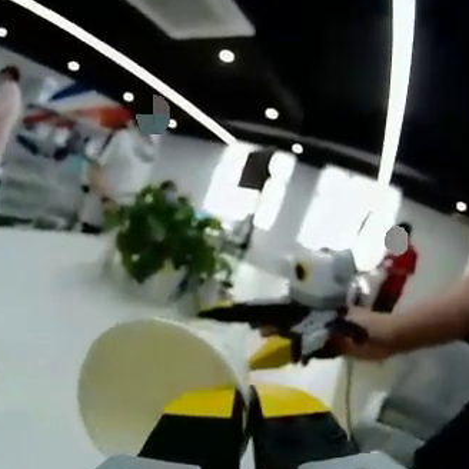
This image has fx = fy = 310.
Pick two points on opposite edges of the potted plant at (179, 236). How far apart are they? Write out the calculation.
Actual size ≈ 29.8 cm
Endpoints: (120, 258), (218, 223)
Apparent size = √((218 - 120)² + (258 - 223)²) = 104 px
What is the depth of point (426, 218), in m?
4.801
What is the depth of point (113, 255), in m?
0.899
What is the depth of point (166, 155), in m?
6.376
